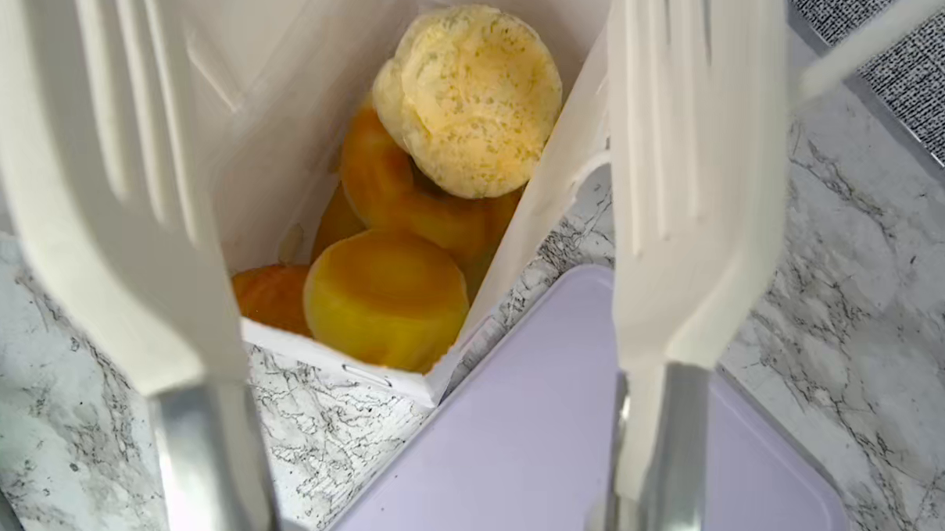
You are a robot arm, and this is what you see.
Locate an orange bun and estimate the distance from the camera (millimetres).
(388, 295), 218 millimeters
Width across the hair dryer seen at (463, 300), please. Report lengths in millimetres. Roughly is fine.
hair dryer not found
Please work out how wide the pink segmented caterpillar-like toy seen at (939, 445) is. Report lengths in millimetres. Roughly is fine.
not in this picture
